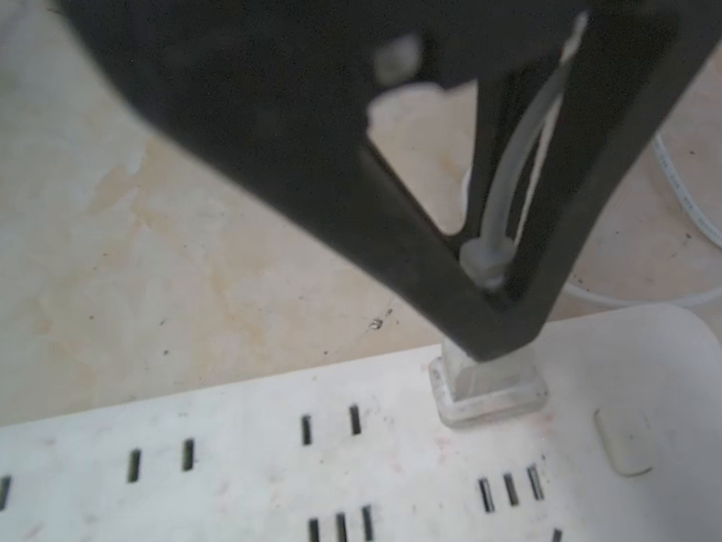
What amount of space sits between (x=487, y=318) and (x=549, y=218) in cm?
1.8

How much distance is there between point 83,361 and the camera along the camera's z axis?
0.539 ft

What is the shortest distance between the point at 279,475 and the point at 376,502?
2.5cm

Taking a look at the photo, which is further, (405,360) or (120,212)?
(120,212)

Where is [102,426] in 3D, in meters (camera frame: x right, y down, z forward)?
(-0.063, 0.037, 0.126)

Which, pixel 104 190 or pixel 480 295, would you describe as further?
pixel 104 190

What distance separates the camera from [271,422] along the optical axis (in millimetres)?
120

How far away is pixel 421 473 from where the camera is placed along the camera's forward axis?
10.5 centimetres

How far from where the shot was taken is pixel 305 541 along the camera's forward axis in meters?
0.101

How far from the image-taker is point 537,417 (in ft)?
0.350

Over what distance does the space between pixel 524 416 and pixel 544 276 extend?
0.051 meters

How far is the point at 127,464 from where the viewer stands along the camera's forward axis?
119 millimetres

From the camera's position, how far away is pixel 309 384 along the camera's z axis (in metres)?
0.125

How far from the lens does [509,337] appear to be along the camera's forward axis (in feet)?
0.268

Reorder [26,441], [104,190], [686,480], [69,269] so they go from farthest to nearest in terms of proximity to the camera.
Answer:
1. [104,190]
2. [69,269]
3. [26,441]
4. [686,480]

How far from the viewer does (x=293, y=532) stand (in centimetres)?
10.3

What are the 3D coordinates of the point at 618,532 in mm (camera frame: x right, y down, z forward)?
(59, 56, 90)

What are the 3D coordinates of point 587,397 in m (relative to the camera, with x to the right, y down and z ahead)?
(0.059, 0.031, 0.108)

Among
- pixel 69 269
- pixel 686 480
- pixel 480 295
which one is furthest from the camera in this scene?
pixel 69 269

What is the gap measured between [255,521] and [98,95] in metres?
0.209

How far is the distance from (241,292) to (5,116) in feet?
0.482

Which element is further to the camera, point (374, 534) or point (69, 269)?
point (69, 269)

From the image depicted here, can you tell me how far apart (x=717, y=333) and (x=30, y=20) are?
352mm
